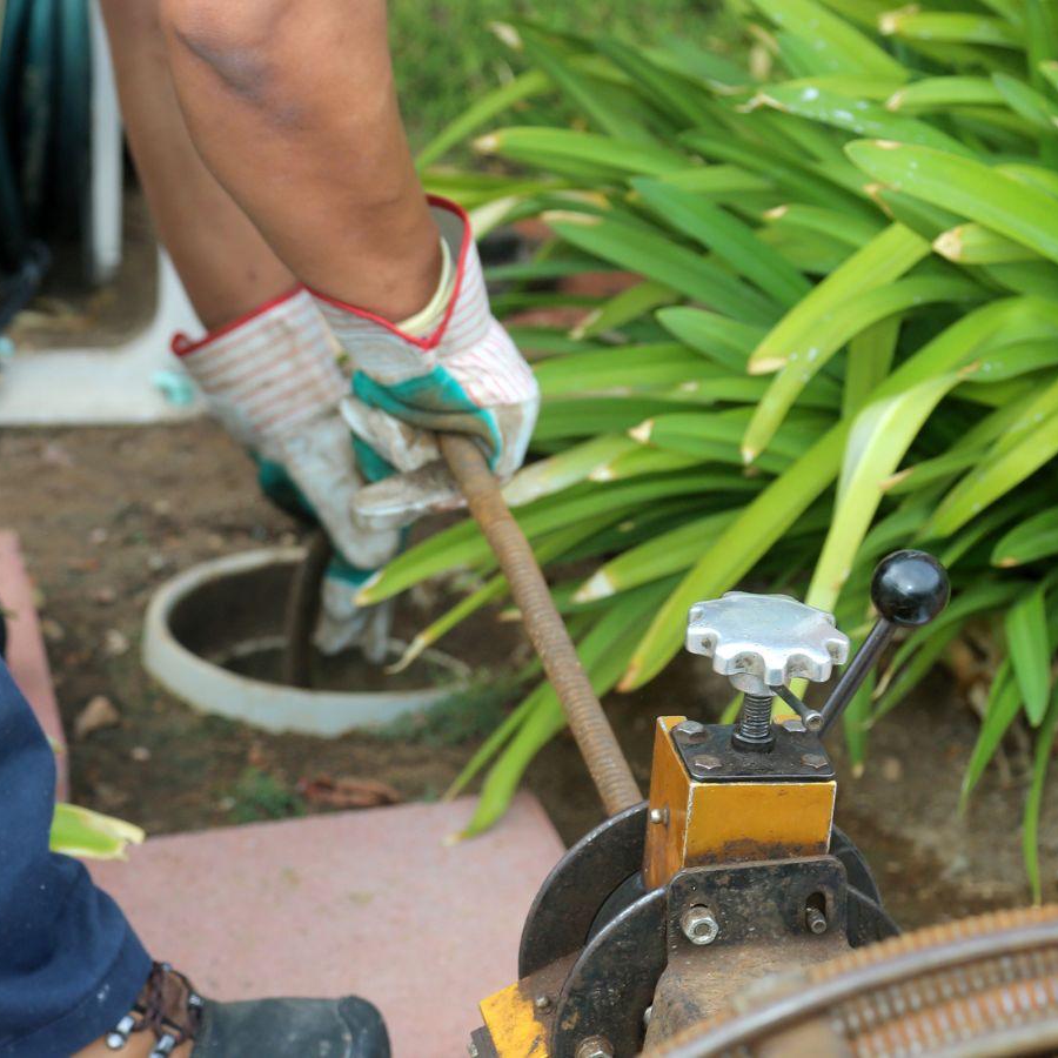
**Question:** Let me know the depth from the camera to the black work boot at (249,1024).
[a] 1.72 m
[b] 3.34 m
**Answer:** a

